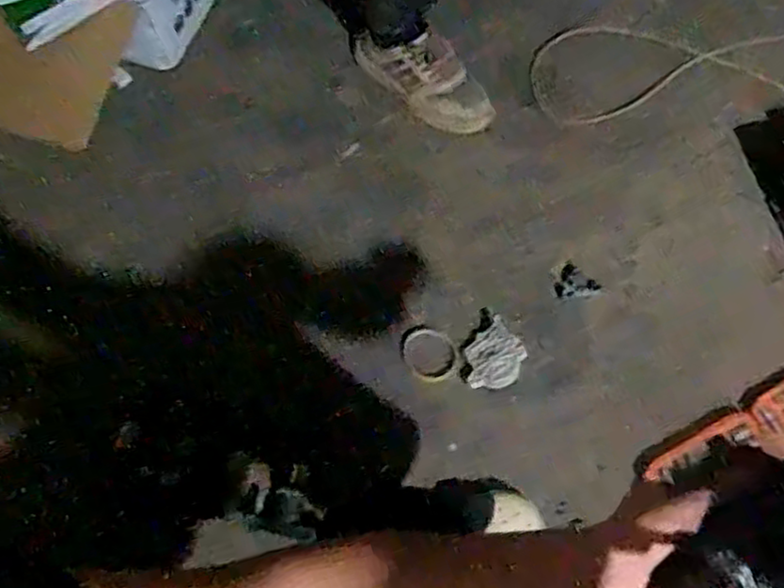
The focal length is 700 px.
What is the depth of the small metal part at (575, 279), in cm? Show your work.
Edge pixels: (552, 285), (602, 285)
True span ≈ 8.3 cm
Span in pixels = 602 − 552 = 50 px
Depth = focal length × true span ÷ span in pixels = 700 × 8.3 ÷ 50 = 116.2 cm
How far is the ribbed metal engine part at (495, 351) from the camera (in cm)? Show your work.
Edge pixels: (495, 314), (495, 390)
True span ≈ 11.7 cm
Span in pixels = 390 − 314 = 76 px
Depth = focal length × true span ÷ span in pixels = 700 × 11.7 ÷ 76 = 107.8 cm
